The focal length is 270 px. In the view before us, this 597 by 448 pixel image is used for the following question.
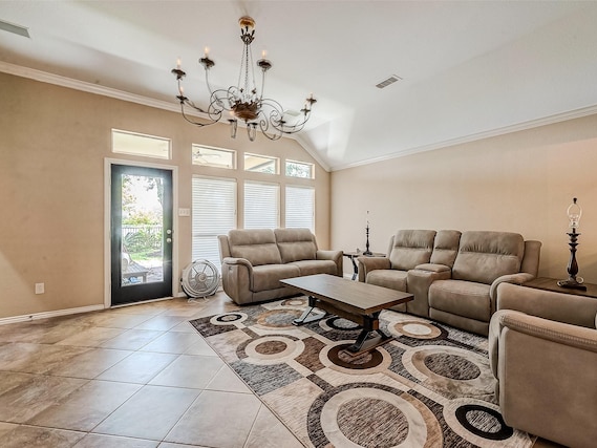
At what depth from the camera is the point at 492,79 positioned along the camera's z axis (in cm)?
314

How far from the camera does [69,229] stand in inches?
142

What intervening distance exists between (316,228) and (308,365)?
4.11 meters

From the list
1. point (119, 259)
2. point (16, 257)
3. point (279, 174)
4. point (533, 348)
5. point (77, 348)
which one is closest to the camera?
point (533, 348)

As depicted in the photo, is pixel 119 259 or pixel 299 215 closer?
pixel 119 259

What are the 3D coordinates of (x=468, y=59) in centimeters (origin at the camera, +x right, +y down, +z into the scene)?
(187, -181, 299)

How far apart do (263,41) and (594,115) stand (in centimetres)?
375

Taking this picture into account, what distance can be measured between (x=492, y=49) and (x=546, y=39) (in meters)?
0.42

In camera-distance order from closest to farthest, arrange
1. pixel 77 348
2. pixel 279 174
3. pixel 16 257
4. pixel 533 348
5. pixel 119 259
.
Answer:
pixel 533 348, pixel 77 348, pixel 16 257, pixel 119 259, pixel 279 174

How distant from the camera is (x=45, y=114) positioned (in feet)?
11.3

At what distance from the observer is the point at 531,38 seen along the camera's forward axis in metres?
2.57

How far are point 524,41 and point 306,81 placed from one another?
2.27 metres

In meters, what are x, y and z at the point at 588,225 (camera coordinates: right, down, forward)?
(3.28, 0.01, 3.07)

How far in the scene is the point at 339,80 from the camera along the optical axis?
3511 mm

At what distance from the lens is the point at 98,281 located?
3791mm

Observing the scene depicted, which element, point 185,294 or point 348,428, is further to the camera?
point 185,294

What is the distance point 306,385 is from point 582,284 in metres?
2.61

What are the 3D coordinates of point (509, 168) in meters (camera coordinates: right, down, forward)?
(2.88, -0.76, 3.70)

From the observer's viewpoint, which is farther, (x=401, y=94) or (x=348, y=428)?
(x=401, y=94)

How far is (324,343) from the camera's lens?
266 cm

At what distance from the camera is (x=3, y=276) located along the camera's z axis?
10.6 ft

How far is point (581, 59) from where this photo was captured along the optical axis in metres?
2.63

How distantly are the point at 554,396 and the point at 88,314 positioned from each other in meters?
4.62
